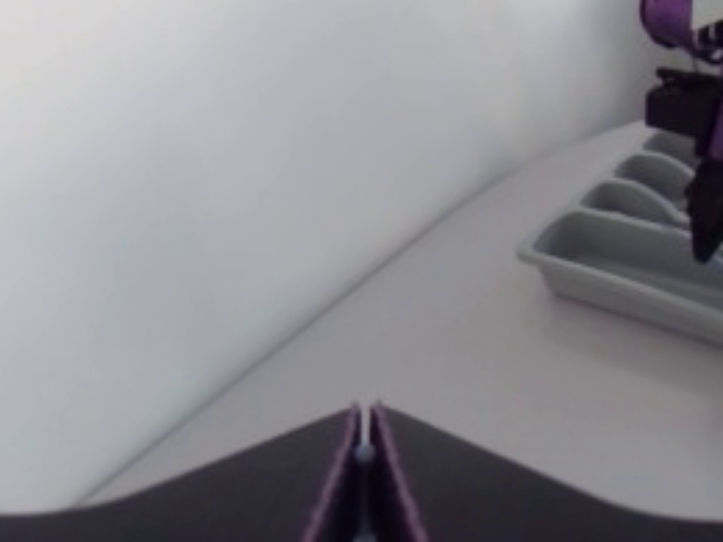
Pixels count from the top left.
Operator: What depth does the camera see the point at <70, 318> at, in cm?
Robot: 62.4
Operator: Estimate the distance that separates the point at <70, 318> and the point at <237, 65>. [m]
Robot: 0.336
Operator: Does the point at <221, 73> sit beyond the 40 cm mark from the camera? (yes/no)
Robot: yes
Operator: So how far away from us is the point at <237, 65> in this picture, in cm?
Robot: 68.0
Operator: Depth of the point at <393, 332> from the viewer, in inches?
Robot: 26.9
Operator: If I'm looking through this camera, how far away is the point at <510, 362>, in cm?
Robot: 56.5
